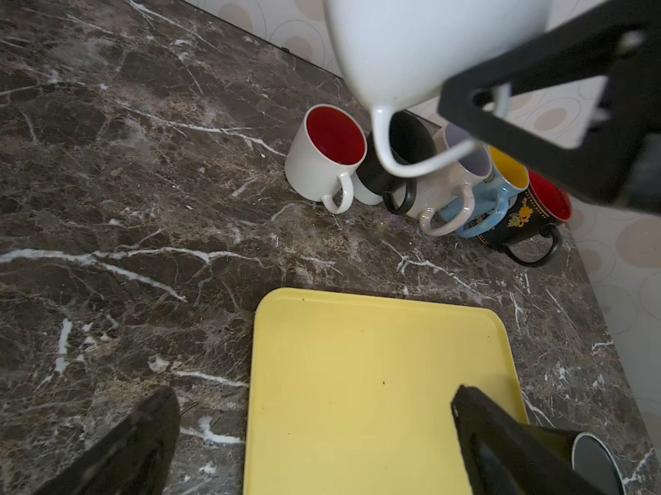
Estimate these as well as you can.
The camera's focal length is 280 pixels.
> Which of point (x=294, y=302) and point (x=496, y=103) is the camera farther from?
Point (x=294, y=302), I'd say.
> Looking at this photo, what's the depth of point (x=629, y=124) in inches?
It's 3.7 inches away.
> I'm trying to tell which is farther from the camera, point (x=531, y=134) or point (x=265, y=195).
Point (x=265, y=195) sits farther back.
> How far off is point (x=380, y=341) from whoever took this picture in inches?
It's roughly 13.5 inches from the lens.
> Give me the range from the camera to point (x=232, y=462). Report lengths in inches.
Estimated at 9.3 inches.
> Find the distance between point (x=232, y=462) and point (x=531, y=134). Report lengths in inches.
~11.8 inches
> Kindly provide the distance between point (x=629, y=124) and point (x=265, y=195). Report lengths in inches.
It's about 12.4 inches.
